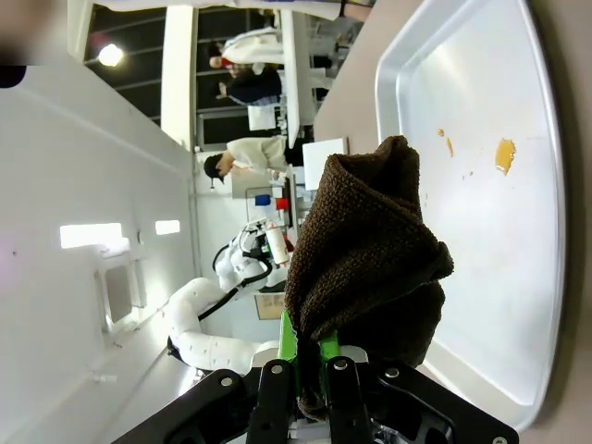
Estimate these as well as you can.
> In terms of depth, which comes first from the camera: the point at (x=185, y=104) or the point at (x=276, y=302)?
the point at (x=276, y=302)
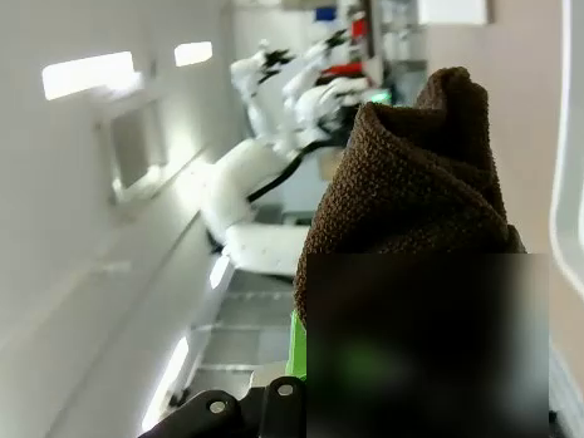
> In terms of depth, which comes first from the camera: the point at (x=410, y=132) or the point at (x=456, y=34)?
the point at (x=410, y=132)
